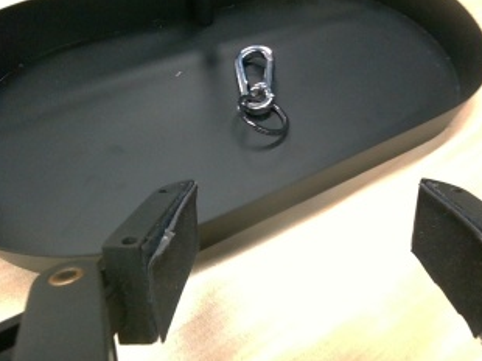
Operator: Estimate how far from the lens the silver carabiner is. Give it in metres. Just the number.
Robot: 0.191
Operator: Any idea how wide the silver carabiner is (metres)? Just the number.
Robot: 0.019
